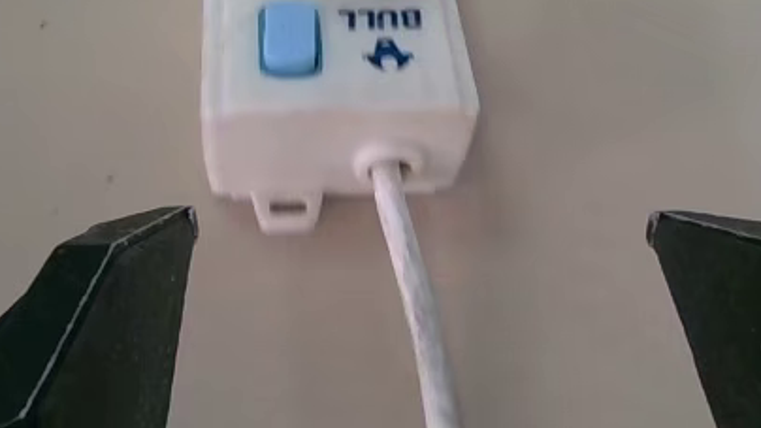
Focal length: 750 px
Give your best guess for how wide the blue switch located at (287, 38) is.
1.2 cm
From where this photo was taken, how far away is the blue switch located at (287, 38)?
15.4 cm
